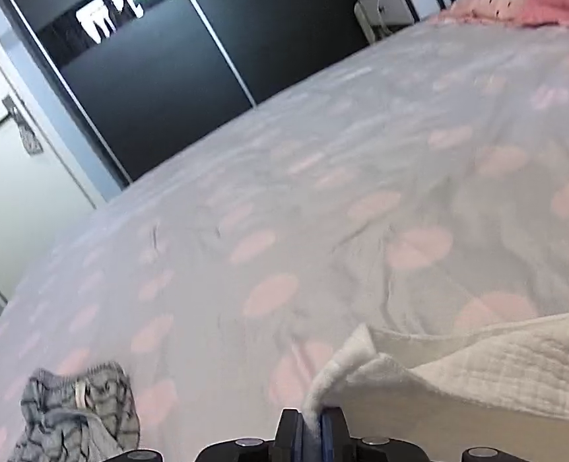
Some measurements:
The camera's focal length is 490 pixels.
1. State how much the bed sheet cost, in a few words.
Can't tell from the photo.
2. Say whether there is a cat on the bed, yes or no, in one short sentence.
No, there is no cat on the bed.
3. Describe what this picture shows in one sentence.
A gripper holds up a piece of white textured fabric over a bed with a grey, pink-dotted sheet, with a grey patterned cloth item lying to the left.
4. Is it the point at <210, 113> or the bed at <379, 160> that's closer to the camera? Answer in a sentence.
The bed at <379, 160> is closer to the camera.
